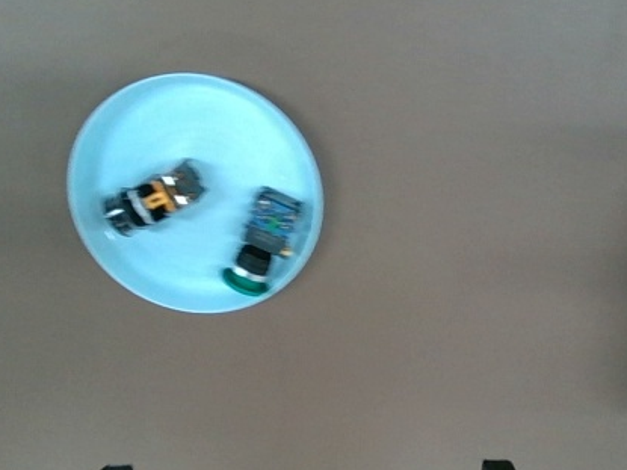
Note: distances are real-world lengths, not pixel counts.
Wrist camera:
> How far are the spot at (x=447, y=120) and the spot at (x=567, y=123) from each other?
approximately 9.0 cm
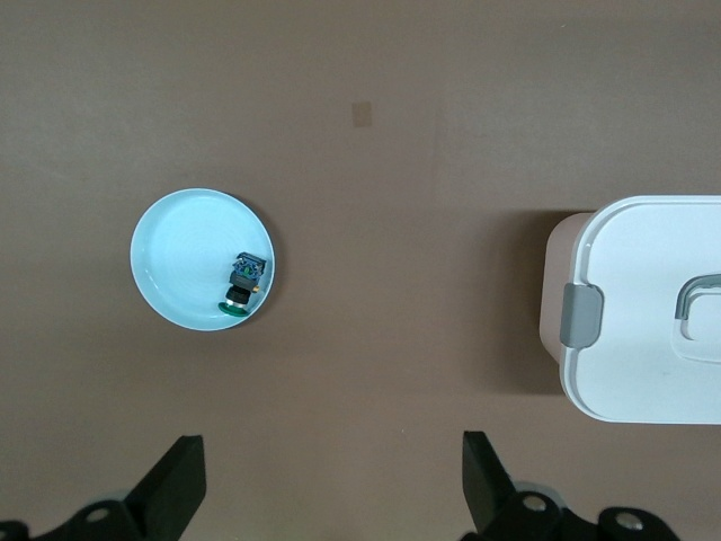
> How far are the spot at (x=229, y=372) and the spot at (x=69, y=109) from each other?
approximately 39.4 cm
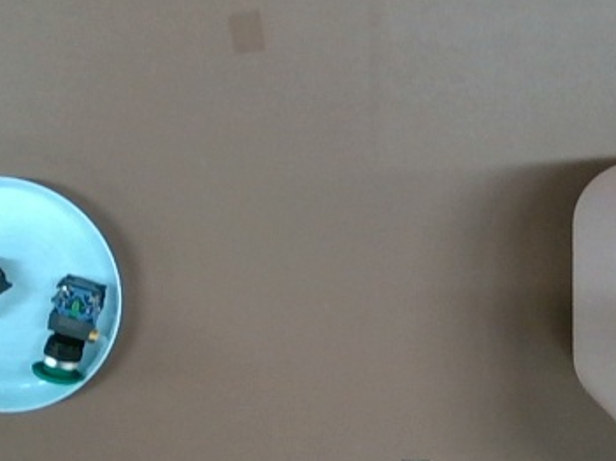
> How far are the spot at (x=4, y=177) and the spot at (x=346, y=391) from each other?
approximately 31.5 cm
